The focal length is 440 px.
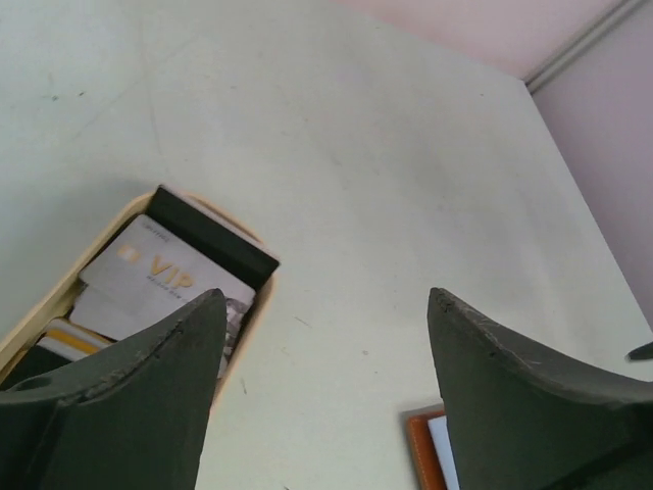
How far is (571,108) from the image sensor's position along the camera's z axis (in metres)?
0.79

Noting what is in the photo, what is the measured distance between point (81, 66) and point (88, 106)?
0.04 metres

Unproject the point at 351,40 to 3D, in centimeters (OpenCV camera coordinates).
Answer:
(3.1, -25.8, 55.1)

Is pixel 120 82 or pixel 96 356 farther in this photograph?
pixel 120 82

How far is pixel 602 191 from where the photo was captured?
74.2cm

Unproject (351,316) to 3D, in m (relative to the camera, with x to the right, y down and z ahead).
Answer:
(0.020, 0.058, 0.356)

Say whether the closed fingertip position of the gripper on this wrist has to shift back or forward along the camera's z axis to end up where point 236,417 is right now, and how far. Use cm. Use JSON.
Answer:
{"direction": "forward", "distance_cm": 12.4}

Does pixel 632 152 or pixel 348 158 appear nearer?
pixel 348 158

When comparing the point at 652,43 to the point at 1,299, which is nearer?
the point at 1,299

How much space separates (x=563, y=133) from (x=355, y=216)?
1.941 feet

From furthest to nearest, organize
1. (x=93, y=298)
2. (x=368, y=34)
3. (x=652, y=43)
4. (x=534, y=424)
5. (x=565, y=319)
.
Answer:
(x=652, y=43) → (x=368, y=34) → (x=565, y=319) → (x=93, y=298) → (x=534, y=424)

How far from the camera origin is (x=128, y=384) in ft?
0.25

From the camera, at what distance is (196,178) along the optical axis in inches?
13.30

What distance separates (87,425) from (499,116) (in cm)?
72.3

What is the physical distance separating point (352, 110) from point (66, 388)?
453 mm

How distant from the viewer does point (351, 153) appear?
45.0 centimetres

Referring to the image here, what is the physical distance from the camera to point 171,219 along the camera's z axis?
0.27m

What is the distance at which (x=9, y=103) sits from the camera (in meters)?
0.29

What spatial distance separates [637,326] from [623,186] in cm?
24.5

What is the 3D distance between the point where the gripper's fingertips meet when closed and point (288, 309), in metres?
0.18

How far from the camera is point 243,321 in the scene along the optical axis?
274mm

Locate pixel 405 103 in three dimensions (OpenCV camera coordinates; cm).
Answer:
(9.9, -17.7, 54.8)

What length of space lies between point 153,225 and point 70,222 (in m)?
0.06

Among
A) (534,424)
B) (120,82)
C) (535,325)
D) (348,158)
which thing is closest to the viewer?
(534,424)

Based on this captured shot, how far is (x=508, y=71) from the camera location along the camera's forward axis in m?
0.79

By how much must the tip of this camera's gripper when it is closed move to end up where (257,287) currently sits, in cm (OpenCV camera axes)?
(-4.5, 0.9, 13.8)

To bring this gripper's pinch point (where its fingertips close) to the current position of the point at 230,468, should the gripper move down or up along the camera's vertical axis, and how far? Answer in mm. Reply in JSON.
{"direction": "down", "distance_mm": 114}
